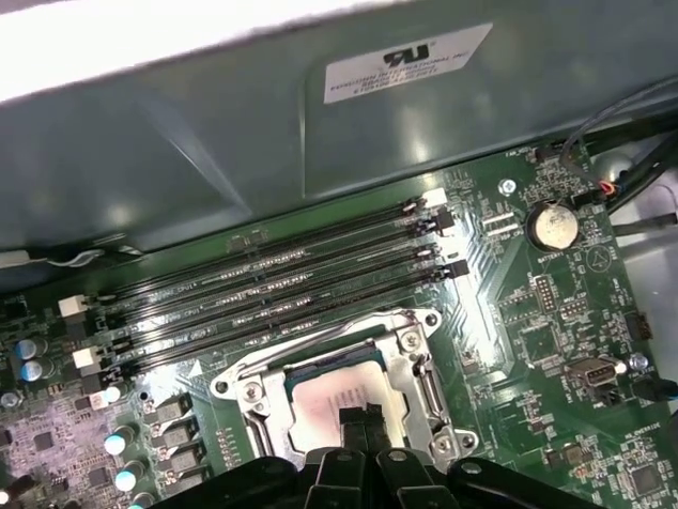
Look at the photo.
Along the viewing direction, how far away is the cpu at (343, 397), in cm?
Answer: 17.4
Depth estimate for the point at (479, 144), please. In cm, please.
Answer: 17.8
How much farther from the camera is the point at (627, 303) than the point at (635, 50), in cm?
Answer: 8.3
